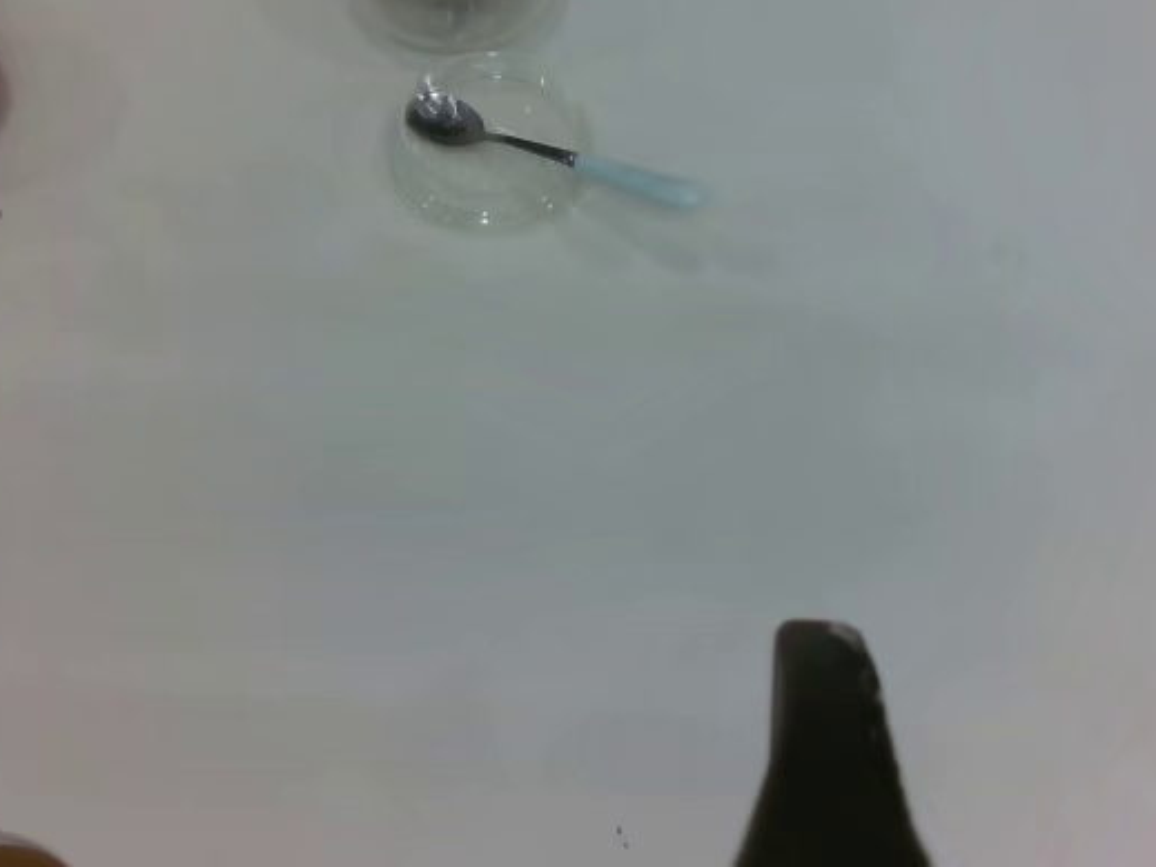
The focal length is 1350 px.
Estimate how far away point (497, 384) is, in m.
0.521
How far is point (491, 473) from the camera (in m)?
0.502
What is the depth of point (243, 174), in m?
0.567
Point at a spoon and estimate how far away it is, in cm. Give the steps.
Location: (437, 114)
Opposite edges: (411, 104), (688, 209)
Size in the image = √((688 − 411)² + (209 − 104)²) = 296 px
Actual size ≈ 12.7 cm
Distance from the camera = focal length × actual size / size in the image = 1350 × 12.7 / 296 = 57.9 cm
